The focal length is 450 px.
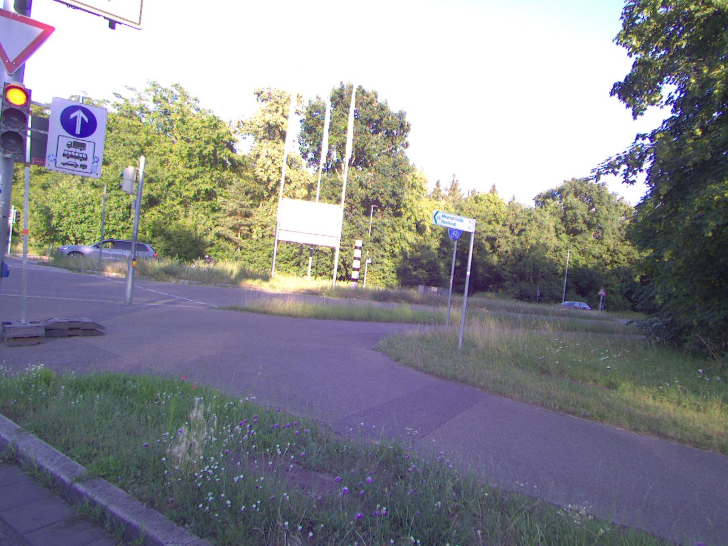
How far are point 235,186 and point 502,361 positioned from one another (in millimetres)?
42327

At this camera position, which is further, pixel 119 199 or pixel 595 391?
pixel 119 199

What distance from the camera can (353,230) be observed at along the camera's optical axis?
1827 inches

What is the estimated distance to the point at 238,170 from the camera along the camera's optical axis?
169 feet

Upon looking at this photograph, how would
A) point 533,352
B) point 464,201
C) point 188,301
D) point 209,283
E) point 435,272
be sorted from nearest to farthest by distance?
point 533,352, point 188,301, point 209,283, point 435,272, point 464,201

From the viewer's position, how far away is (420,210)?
54802 millimetres

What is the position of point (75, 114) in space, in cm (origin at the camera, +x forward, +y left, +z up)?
(611, 372, 196)

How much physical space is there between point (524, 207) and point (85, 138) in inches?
2648

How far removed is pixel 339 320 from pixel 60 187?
37.4m

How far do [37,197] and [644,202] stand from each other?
46.5 metres

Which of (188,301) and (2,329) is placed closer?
(2,329)

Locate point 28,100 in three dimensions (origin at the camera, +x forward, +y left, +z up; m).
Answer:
(5.85, 4.11, 2.03)

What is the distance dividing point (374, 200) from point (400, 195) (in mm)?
3485

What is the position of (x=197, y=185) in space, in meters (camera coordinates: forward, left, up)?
(49.11, 17.60, 8.91)

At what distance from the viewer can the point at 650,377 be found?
7.88 metres

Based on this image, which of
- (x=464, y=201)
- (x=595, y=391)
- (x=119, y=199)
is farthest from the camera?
(x=464, y=201)

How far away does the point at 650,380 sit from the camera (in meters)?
7.63

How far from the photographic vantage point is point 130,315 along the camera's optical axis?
9.76 meters

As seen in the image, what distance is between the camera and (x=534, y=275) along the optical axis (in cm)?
6744

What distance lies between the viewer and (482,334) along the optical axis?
963 centimetres

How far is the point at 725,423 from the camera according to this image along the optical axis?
5.32 m

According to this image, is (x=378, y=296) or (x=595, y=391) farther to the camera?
(x=378, y=296)

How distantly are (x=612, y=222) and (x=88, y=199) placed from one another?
238 ft
